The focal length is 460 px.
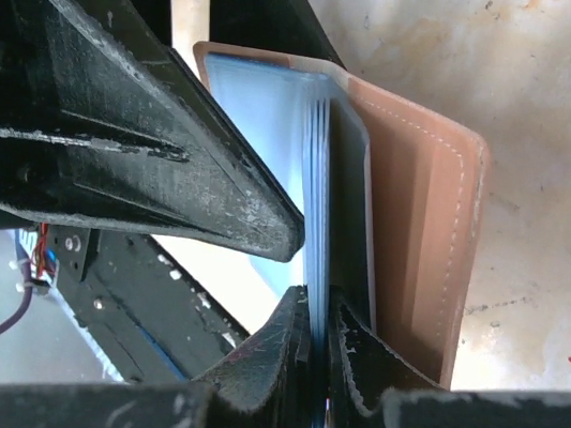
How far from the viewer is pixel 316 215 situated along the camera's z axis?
0.118 meters

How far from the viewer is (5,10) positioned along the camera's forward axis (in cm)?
11.5

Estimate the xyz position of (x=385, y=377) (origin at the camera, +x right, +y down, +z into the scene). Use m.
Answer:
(0.017, 0.028, 0.076)

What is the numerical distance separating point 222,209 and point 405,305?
0.057m

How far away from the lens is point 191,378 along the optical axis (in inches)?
12.25

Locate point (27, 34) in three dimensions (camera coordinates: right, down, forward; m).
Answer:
(-0.062, -0.043, 0.119)

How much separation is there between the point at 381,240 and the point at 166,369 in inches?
9.59

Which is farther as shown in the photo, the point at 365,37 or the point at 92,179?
the point at 365,37

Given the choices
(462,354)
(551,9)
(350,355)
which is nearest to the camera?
(350,355)

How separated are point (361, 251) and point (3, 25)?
0.341ft

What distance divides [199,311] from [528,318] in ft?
0.662

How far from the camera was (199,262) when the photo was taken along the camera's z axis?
0.300m

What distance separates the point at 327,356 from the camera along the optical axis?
0.110 m

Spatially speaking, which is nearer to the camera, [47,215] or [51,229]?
[47,215]

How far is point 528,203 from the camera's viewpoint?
0.530 ft

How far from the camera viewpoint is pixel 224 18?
18.5 centimetres

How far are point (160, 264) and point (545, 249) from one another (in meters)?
0.248

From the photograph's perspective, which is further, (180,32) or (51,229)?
(51,229)

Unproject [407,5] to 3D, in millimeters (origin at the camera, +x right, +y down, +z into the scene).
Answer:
(51, -86, 190)

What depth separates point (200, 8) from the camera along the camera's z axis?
11.01 inches

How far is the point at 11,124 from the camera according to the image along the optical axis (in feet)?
0.409

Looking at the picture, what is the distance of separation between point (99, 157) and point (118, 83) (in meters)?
0.024

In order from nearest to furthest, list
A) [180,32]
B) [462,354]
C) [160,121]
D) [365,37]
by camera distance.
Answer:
1. [160,121]
2. [462,354]
3. [365,37]
4. [180,32]
